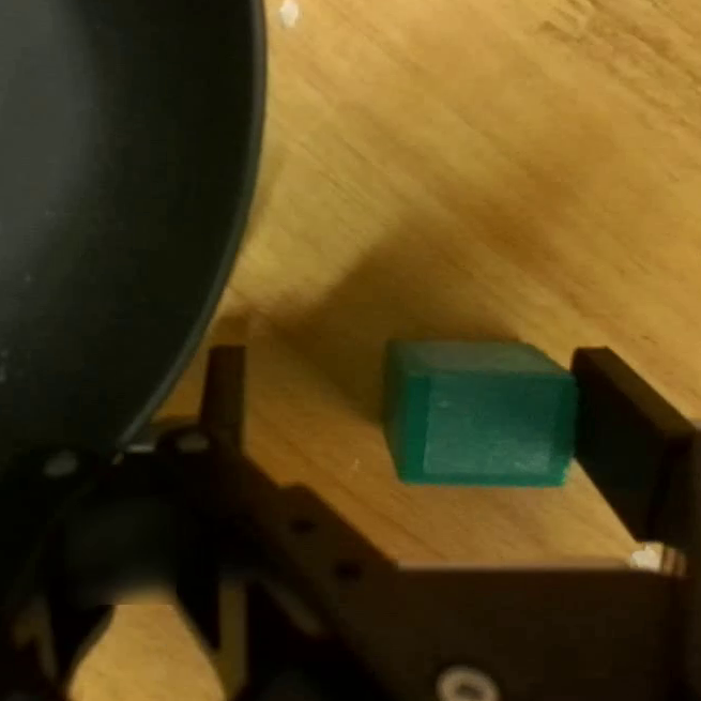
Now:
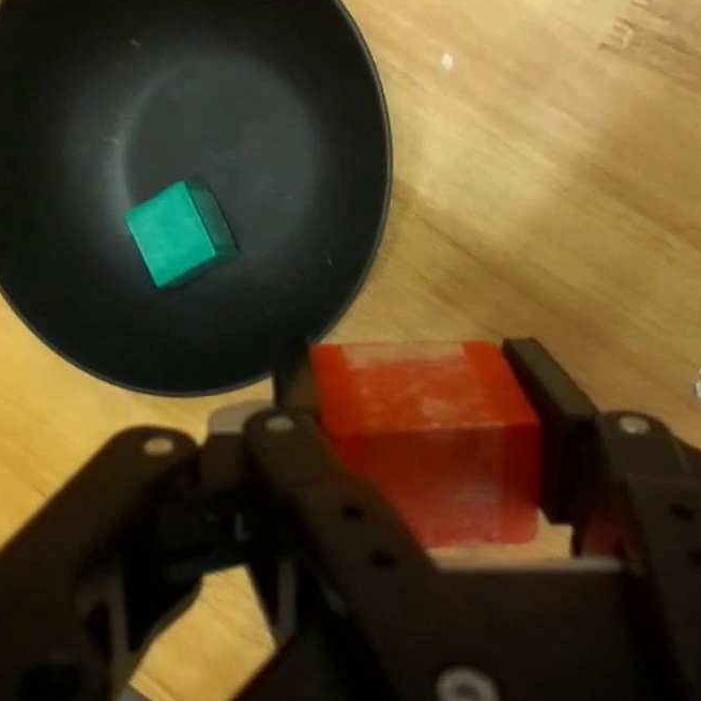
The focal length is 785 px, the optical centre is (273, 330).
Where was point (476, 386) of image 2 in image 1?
moved
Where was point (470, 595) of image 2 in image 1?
on the gripper
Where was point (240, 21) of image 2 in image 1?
out of view
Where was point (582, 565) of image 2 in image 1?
on the gripper
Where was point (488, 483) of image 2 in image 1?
moved
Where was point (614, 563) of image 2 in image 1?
on the gripper
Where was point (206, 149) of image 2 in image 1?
out of view
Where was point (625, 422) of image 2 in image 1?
on the gripper
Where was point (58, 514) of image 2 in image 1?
on the gripper
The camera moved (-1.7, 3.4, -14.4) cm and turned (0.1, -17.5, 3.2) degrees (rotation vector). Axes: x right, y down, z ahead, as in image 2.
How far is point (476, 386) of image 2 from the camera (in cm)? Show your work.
In image 1: it moved, so can't triangulate
Estimated depth ≈ 15.0 cm
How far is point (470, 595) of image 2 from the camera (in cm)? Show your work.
In image 1: it moves with the camera, so can't triangulate
Estimated depth ≈ 8.9 cm
